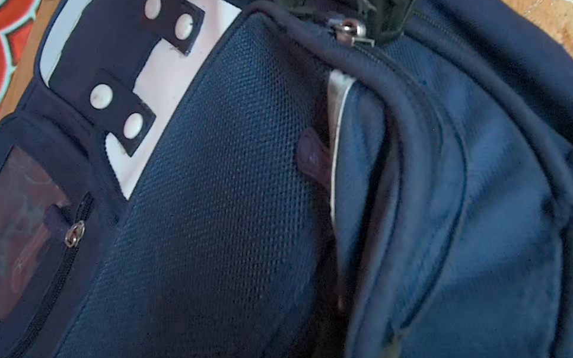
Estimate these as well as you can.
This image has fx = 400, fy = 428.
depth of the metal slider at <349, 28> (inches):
4.9
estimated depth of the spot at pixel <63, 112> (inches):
11.3
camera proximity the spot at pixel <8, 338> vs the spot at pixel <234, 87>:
spot at pixel <234, 87>
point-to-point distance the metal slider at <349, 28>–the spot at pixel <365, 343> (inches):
3.4
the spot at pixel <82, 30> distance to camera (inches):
11.3
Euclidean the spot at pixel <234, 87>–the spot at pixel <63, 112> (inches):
7.0
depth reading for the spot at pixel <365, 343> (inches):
3.1
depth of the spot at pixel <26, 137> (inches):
12.2
